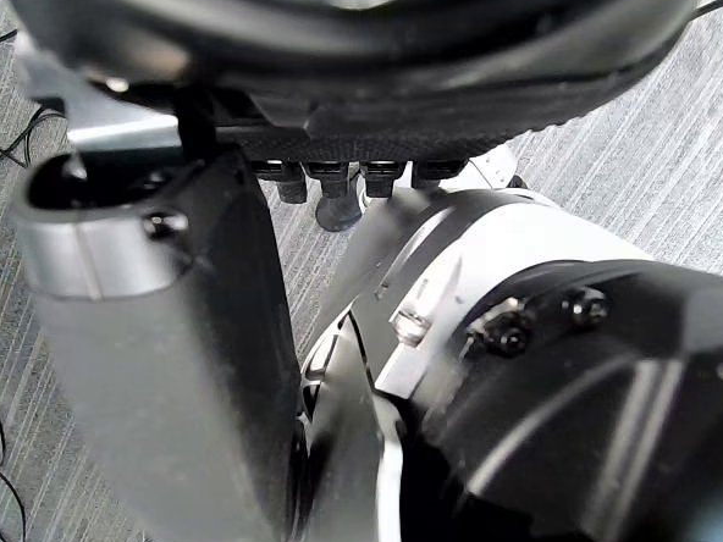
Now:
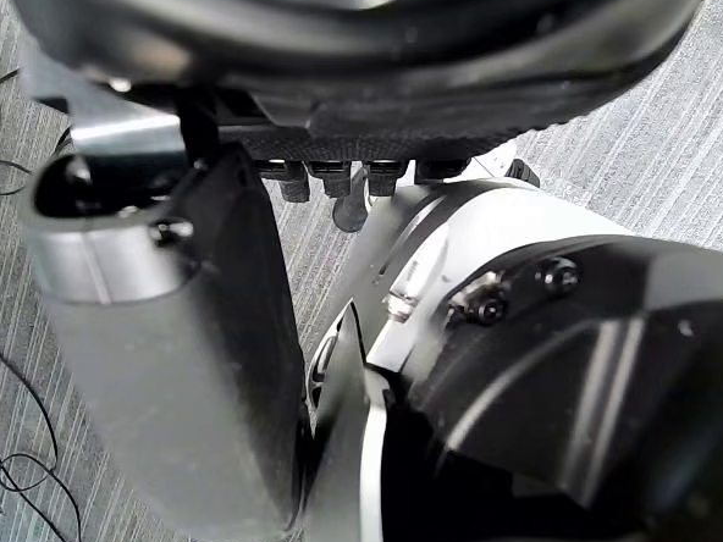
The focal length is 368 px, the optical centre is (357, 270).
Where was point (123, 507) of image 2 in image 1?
[73, 509]
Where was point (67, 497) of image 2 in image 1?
[13, 496]
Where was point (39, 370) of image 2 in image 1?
out of view
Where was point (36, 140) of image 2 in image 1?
[7, 115]
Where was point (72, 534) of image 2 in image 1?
[16, 535]
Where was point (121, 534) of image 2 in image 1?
[69, 537]
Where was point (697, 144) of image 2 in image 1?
[669, 172]
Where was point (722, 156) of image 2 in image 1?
[691, 185]
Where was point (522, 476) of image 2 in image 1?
moved
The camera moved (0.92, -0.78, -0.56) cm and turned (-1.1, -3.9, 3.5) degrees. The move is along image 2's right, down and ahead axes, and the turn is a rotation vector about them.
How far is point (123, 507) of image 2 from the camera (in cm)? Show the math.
Match in image 1: (73, 509)
Lens distortion: small
With the camera's turn undone = (73, 509) rotated by (1.1, 3.9, -3.5) degrees = (128, 503)
Parallax in x = 128 - 123 = 5 px, too small to triangulate
Depth: about 77.0 cm
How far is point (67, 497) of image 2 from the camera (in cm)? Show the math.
Match in image 1: (13, 496)
Lens distortion: too large to triangulate
Depth: about 78.6 cm
